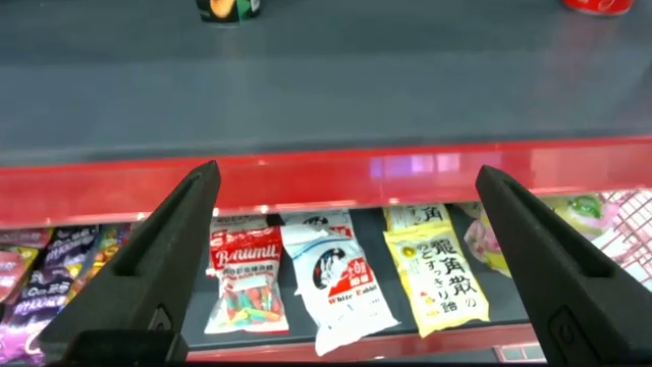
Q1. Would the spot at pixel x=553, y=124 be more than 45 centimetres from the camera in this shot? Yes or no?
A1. no

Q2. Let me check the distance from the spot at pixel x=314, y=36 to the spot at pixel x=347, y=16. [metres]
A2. 0.060

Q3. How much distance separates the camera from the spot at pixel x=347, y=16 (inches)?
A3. 13.4

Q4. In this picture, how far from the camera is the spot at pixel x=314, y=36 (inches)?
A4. 12.0

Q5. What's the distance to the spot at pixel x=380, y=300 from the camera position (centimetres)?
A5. 51.5

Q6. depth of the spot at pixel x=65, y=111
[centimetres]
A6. 23.4

